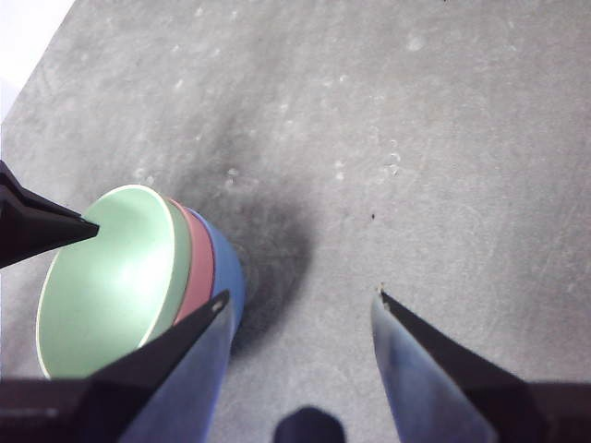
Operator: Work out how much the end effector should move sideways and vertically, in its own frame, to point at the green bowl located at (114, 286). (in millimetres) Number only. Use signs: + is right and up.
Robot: [-156, -104]
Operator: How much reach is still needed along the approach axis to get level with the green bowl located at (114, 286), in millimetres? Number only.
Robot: 188
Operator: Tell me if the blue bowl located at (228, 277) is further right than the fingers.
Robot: no
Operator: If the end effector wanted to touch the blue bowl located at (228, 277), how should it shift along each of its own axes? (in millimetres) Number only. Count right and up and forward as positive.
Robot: [-54, -76, 153]
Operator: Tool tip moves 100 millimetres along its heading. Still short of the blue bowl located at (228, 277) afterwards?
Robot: yes
